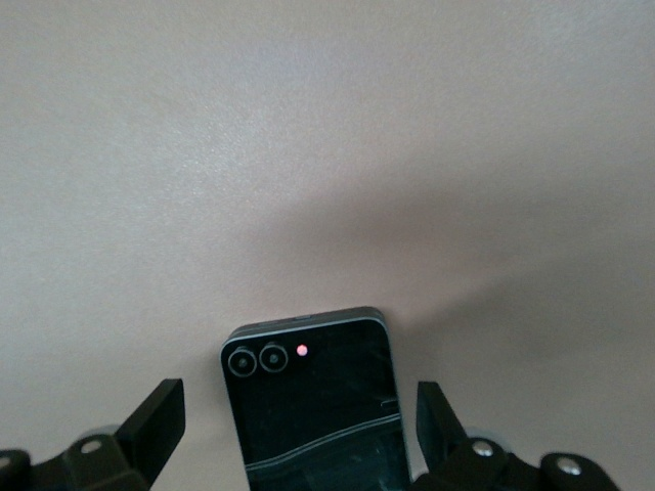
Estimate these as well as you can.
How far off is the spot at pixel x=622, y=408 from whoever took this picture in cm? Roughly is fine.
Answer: The camera is 18 cm from the spot at pixel x=622, y=408.
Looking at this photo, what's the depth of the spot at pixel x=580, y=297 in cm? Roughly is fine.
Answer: Somewhere near 17 cm.
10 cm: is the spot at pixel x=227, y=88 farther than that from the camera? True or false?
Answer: true
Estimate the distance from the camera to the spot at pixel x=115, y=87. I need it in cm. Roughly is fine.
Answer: About 16 cm from the camera.
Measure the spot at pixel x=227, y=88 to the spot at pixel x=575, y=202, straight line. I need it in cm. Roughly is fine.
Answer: Around 15 cm.
